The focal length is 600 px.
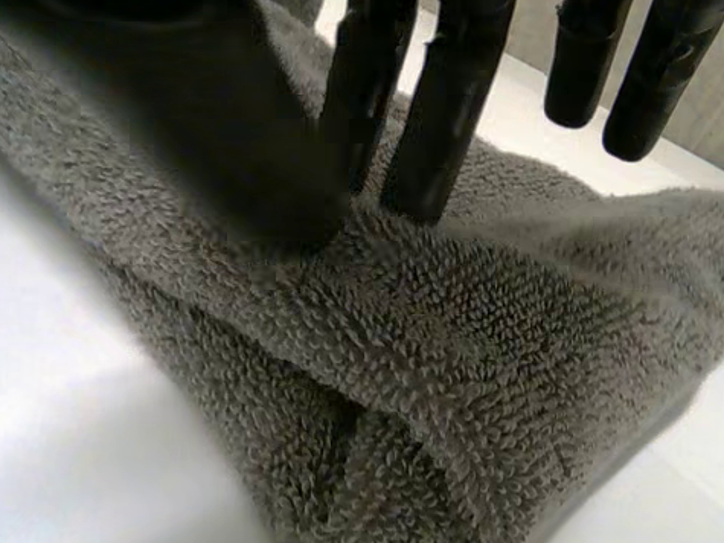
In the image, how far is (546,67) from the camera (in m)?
0.74

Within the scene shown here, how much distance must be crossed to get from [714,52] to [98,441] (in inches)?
26.89

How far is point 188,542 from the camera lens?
166 millimetres

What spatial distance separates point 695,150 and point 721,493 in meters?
0.51

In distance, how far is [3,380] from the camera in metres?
0.19

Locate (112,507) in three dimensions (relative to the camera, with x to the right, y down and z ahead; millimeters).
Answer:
(-68, 65, 166)

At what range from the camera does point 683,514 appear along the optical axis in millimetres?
224

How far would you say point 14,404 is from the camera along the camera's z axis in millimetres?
181

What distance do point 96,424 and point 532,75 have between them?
65.4cm

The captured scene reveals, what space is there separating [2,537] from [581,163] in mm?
461

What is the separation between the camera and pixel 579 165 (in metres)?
0.48

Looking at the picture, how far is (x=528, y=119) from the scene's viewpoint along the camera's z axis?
1.786ft

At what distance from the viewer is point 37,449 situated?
0.566 feet

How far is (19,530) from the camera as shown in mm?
155

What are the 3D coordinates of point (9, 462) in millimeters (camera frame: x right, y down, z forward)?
(-97, 53, 168)

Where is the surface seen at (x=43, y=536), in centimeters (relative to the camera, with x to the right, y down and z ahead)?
(-8.2, 6.8, 15.5)
